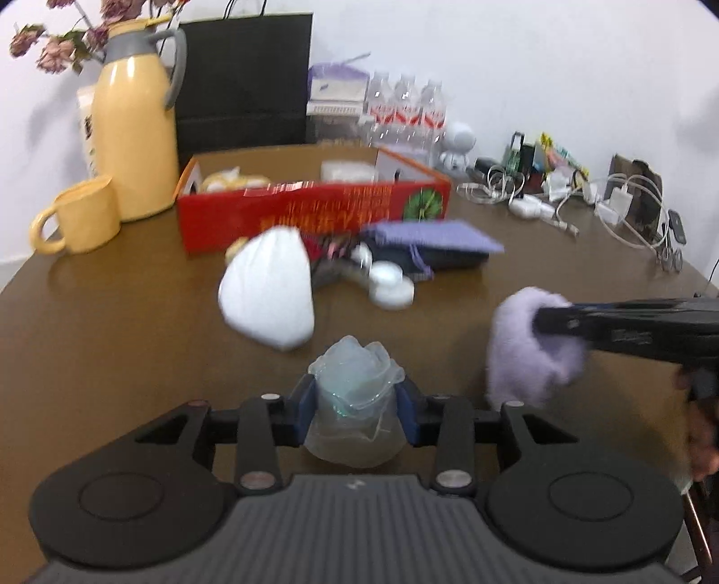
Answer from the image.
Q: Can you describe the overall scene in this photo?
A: A brown table in front of a pale wall holds a red box, a yellow mug and pitcher, bottles, cables and assorted small items. In the foreground, a black gripper holds a translucent whitish bundle between its jaws. Another black gripper reaches in from the right beside a pale purple bundle.
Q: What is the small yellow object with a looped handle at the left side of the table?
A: A mug
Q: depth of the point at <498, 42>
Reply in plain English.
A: Around 593 millimetres.
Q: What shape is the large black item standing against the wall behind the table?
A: It is roughly rectangular.
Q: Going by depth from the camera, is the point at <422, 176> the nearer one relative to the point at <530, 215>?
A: yes
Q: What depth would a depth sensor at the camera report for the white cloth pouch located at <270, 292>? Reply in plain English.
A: Around 251 millimetres.
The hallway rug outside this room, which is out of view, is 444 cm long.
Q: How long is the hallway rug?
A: The hallway rug is 444 cm long.
